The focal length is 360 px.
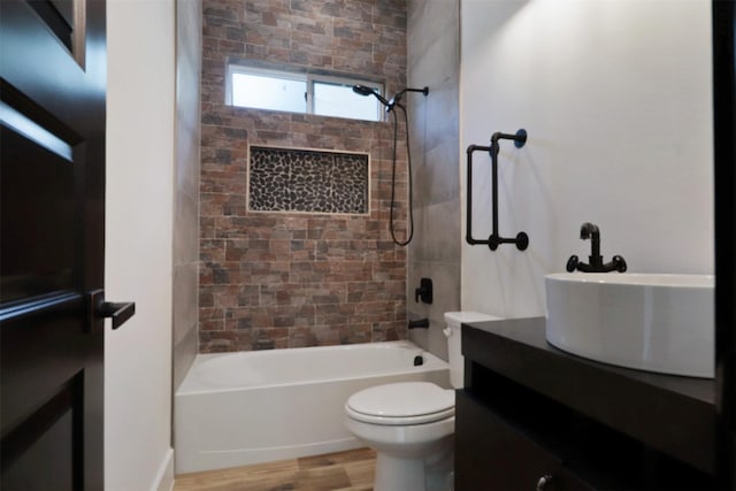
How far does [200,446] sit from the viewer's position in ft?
5.96

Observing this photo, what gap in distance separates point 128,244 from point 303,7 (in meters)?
2.32

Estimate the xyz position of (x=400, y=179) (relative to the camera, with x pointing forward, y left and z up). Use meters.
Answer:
(2.82, -0.26, 0.52)

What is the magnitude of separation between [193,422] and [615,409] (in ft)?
6.11

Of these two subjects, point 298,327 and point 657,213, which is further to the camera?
point 298,327

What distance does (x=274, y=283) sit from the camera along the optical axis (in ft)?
8.41

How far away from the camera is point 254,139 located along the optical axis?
2.52 m

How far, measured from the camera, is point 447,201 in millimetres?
2238

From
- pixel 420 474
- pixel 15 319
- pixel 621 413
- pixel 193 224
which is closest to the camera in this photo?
pixel 15 319

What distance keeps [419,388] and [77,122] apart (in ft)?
5.26

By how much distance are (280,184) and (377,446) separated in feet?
5.98

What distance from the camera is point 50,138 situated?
1.83ft

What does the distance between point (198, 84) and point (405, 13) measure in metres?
1.70

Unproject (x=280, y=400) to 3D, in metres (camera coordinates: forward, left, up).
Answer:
(1.93, 0.47, -0.83)

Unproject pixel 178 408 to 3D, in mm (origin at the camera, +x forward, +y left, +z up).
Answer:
(1782, 941, -812)

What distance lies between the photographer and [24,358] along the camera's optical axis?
1.53ft

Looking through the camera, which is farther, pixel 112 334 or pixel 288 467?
pixel 288 467

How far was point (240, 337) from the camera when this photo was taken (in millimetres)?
2490

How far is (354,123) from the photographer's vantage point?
272 centimetres

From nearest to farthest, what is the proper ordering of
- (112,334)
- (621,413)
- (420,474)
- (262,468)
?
(621,413), (112,334), (420,474), (262,468)

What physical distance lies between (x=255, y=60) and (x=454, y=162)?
1.62 meters

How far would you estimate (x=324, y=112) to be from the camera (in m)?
2.75

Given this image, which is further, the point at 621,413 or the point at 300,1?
the point at 300,1
